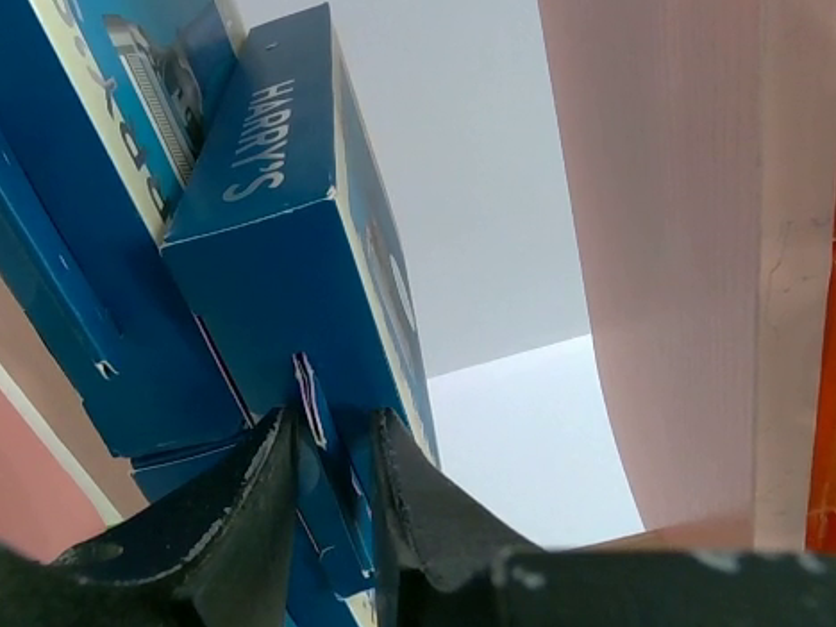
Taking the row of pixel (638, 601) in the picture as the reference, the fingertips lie above it.
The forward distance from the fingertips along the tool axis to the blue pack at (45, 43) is 2.8 cm.
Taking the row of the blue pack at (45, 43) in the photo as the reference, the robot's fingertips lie below it.
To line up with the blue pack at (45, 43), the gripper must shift left.
